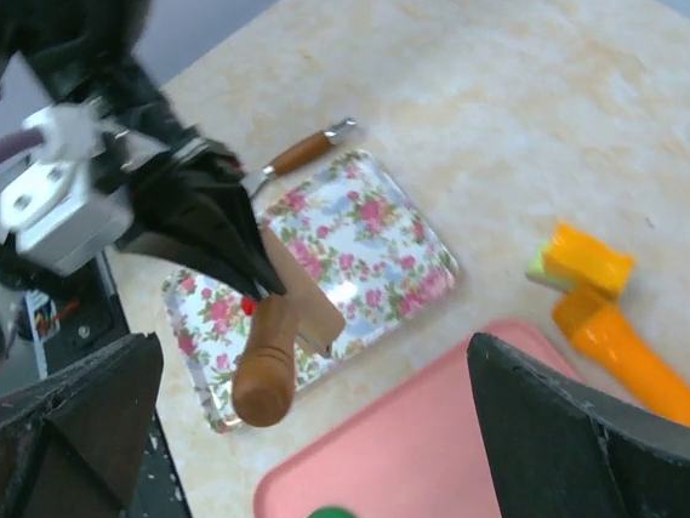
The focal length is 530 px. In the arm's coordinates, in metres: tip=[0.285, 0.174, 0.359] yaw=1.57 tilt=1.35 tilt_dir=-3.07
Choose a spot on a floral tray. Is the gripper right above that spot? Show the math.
Floral tray: pixel (351, 227)
Spot straight below the gripper: (445, 476)
Offset right in the picture: about -0.076 m
Offset up in the picture: about 0.260 m
Picture right, in the arm's axes = (cos(yaw), sin(yaw)) = (cos(1.57), sin(1.57)) = (0.001, 1.000)
Picture up, in the arm's axes = (-sin(yaw), cos(yaw)) = (-1.000, 0.001)
Move = offset right * picture right + offset up * picture up = -0.076 * (0.001, 1.000) + 0.260 * (-1.000, 0.001) = (-0.260, -0.076) m
Target = tip + move = (0.285, 0.174) + (-0.260, -0.076) = (0.025, 0.098) m
Length of the move = sqrt((-0.260)^2 + (-0.076)^2) = 0.271 m
Lined up (within 0.02 m)? 0.271 >= 0.02, so no
